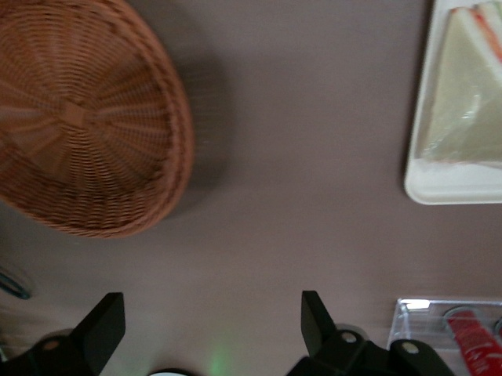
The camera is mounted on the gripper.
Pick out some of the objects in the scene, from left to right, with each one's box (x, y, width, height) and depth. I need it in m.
brown wicker basket: [0, 0, 194, 237], 0.363 m
clear plastic container: [387, 298, 115, 78], 0.468 m
white tray: [405, 0, 97, 204], 0.355 m
wrapped sandwich: [421, 2, 81, 163], 0.319 m
red tube: [444, 306, 58, 70], 0.390 m

